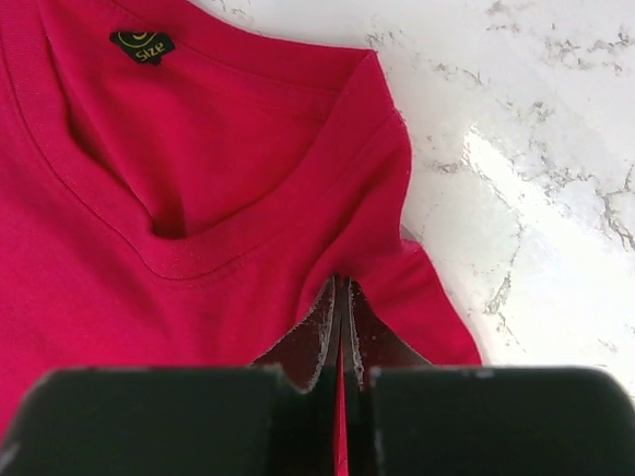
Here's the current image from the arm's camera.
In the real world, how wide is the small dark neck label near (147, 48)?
1.0 cm
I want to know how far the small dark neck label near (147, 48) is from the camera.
14.7 cm
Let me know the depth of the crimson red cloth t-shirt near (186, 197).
15.8 cm
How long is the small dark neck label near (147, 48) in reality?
1.9 cm
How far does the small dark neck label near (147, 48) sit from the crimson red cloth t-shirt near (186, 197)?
5.3 cm
